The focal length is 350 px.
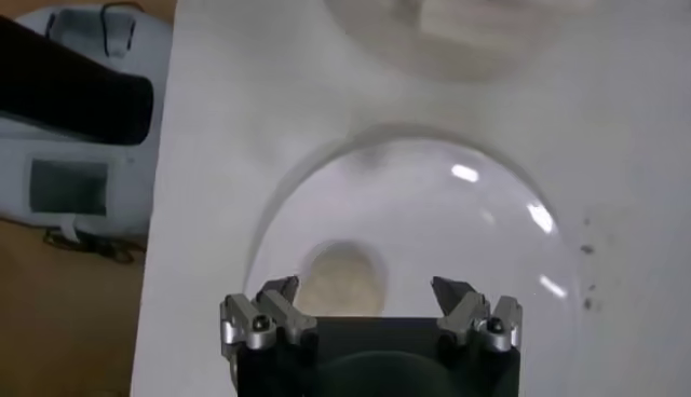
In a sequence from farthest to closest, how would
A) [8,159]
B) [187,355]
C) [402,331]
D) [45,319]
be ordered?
[45,319]
[8,159]
[187,355]
[402,331]

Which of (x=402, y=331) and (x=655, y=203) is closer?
(x=402, y=331)

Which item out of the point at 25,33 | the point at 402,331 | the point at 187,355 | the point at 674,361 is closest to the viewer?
the point at 402,331

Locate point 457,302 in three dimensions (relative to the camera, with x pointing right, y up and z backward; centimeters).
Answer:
(5.6, -5.3, -18.3)

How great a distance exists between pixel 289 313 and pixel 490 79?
1.102 ft

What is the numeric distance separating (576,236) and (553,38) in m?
0.220

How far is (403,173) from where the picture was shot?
347mm

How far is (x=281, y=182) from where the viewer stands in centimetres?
35.2

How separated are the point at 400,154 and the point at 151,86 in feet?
2.522

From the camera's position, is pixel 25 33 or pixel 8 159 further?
pixel 8 159

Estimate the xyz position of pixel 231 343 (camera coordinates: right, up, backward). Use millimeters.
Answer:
(-53, -64, -158)

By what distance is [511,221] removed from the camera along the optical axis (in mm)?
356

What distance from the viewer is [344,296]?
1.102 ft

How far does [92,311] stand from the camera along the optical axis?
1.022 metres

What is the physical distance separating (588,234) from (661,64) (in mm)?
215

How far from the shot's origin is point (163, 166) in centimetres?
34.7

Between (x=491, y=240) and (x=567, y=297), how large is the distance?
94 millimetres

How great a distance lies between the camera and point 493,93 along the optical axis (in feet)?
1.236

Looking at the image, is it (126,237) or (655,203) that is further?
(126,237)

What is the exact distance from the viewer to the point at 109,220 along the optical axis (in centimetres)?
82.0

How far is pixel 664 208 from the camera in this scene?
0.376 m

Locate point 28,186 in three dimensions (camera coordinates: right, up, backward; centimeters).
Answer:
(-73.4, 3.2, -80.2)

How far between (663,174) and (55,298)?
1390 mm
